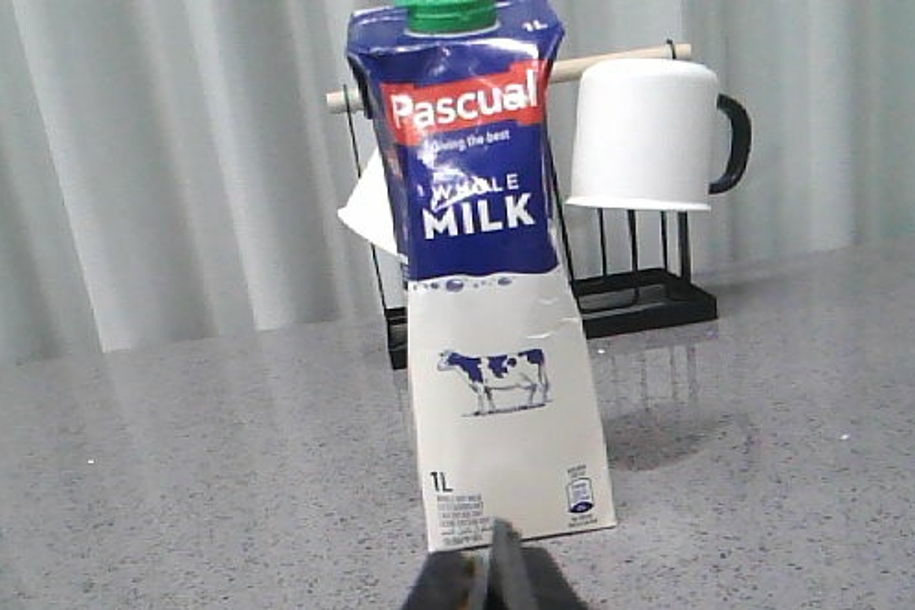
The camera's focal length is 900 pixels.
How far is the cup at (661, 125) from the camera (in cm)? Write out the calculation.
Physical size ≈ 8.5 cm
Edges: (657, 208), (665, 59)
Size in pixels = sqrt((665 - 657)^2 + (208 - 59)^2) = 149 px
Depth = focal length * physical size / size in pixels = 900 * 8.5 / 149 = 51.3 cm
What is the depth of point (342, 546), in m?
0.370
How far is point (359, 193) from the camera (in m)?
0.564
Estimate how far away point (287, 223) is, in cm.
74.6
